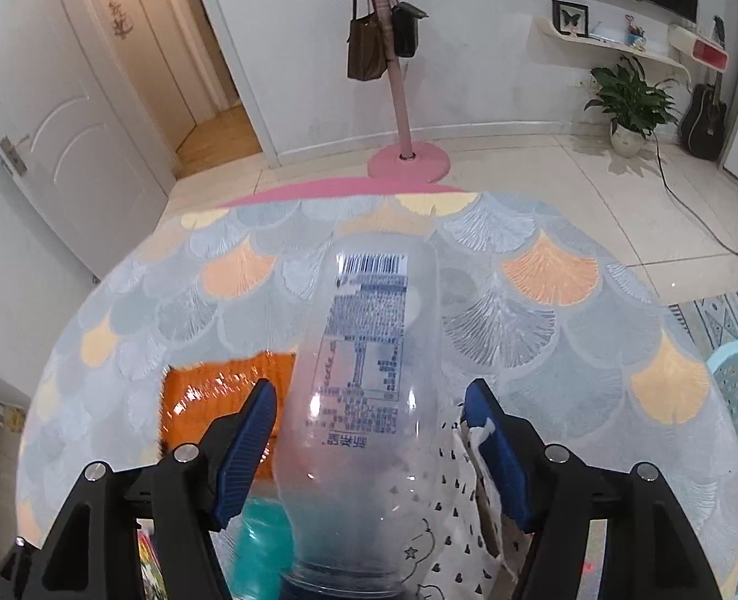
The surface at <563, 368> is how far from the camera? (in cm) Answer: 14.0 cm
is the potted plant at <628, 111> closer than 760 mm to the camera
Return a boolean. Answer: false
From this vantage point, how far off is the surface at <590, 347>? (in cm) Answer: 14.1 cm
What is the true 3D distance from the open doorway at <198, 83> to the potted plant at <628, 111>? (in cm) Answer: 308.0 cm
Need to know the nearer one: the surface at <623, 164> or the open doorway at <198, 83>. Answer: the surface at <623, 164>
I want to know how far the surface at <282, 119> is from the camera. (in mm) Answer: 1453 mm
